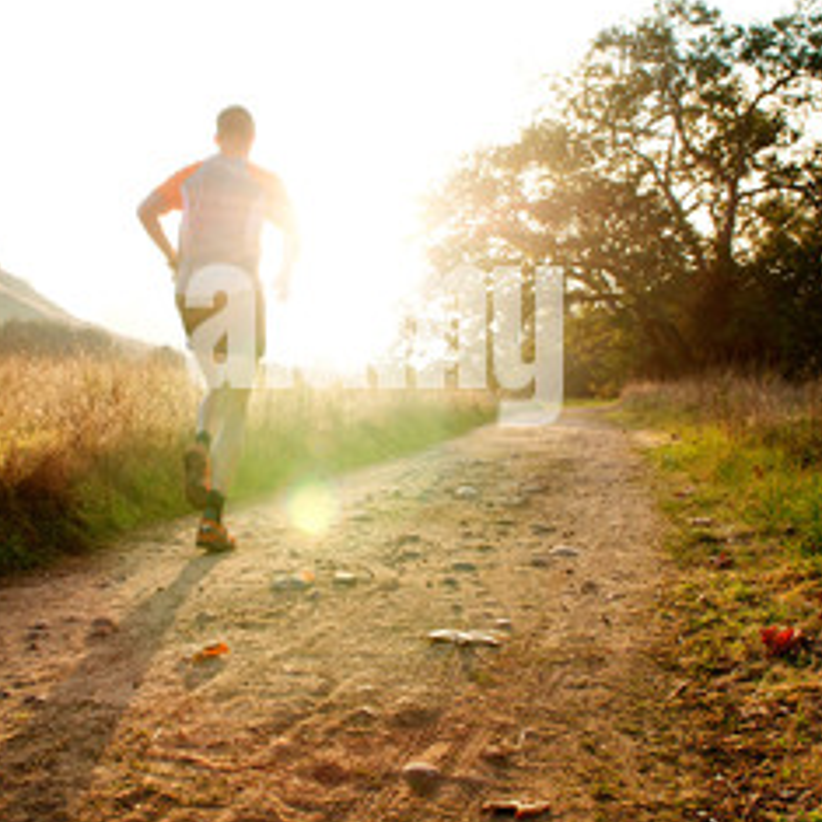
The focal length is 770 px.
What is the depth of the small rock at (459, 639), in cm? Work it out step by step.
Edge pixels: (427, 635), (501, 641)
Real span ~ 29.9 cm
Apparent span = sqrt((501 - 427)**2 + (641 - 635)**2) = 74 px
Depth = focal length * real span / apparent span = 770 * 29.9 / 74 = 311.1 cm
